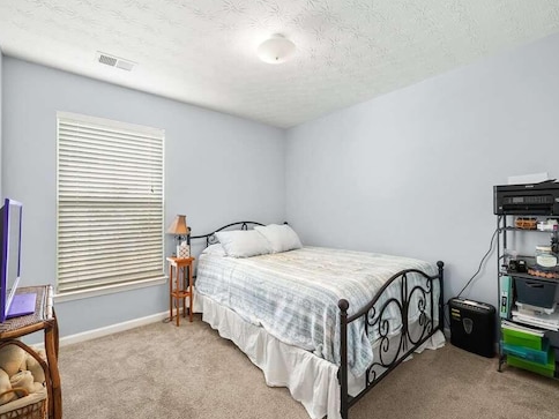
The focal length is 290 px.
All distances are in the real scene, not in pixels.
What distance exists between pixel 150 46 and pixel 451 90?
9.04 feet

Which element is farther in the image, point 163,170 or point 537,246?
point 163,170

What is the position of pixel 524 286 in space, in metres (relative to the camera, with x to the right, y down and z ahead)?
(1.82, 0.58, 2.25)

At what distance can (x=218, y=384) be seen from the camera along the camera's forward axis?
6.79 feet

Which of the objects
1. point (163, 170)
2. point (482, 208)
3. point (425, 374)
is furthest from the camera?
point (163, 170)

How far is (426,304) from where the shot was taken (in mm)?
2692

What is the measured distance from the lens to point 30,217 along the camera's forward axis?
2.50 m

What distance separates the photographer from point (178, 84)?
9.77ft

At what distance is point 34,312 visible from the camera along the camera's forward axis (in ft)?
4.44

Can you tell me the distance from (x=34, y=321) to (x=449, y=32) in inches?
125

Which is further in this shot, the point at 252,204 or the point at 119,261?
the point at 252,204

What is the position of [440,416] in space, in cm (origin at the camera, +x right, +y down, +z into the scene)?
(98, 127, 182)

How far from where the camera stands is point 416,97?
10.2 feet

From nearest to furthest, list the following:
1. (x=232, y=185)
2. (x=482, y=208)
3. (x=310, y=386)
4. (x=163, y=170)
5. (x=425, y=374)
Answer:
(x=310, y=386), (x=425, y=374), (x=482, y=208), (x=163, y=170), (x=232, y=185)

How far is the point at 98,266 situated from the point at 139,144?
133cm

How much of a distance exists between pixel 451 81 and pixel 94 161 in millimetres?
3586

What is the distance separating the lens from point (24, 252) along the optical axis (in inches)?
97.3

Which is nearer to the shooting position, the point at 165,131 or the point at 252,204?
the point at 165,131

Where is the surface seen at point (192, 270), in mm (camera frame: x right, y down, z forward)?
(-1046, 727, 3384)

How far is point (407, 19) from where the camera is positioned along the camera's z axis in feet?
6.82

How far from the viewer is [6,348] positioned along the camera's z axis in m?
1.26

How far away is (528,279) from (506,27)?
1.87m

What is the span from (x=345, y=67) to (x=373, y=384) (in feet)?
8.64
